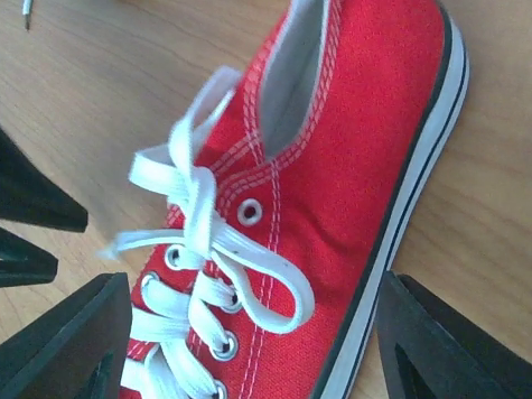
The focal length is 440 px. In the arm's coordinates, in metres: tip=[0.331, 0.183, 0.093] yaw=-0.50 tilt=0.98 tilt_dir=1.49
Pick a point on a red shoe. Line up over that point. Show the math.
Red shoe: pixel (294, 185)
Where the gripper would land: (347, 311)
Error right in the picture ~ -0.015 m
Error up in the picture ~ 0.043 m
Picture right, in the arm's axes = (cos(yaw), sin(yaw)) = (cos(-0.50), sin(-0.50)) = (0.878, -0.479)
Picture up, in the arm's axes = (-sin(yaw), cos(yaw)) = (0.479, 0.878)
Move = error right * picture right + error up * picture up = -0.015 * (0.878, -0.479) + 0.043 * (0.479, 0.878) = (0.007, 0.045) m
New position = tip + move = (0.331, 0.183) + (0.007, 0.045) = (0.338, 0.228) m
Length of the move = sqrt(0.007**2 + 0.045**2) = 0.046 m
Already lined up (within 0.02 m)? 0.046 >= 0.02, so no
